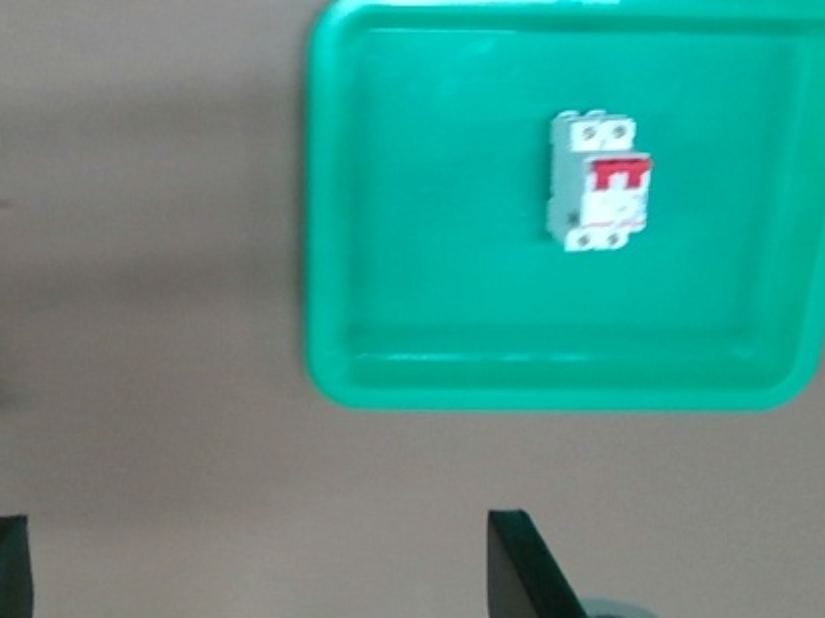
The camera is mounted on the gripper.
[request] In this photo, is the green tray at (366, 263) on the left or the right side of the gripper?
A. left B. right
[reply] B
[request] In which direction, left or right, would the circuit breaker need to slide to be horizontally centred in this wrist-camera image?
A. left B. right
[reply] A
